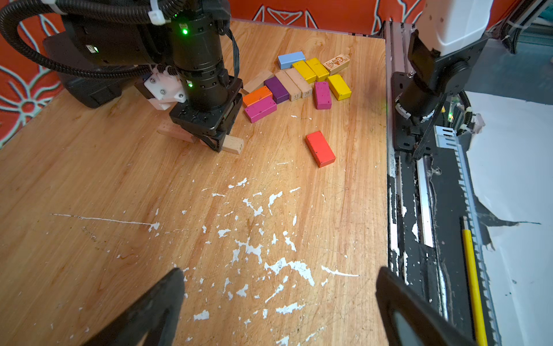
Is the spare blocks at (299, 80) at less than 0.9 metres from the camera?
yes
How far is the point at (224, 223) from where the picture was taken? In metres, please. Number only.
0.299
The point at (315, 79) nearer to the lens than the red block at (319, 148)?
no
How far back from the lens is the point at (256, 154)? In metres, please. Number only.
0.354
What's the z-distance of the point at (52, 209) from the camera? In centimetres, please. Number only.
31.3
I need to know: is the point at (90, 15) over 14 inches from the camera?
no
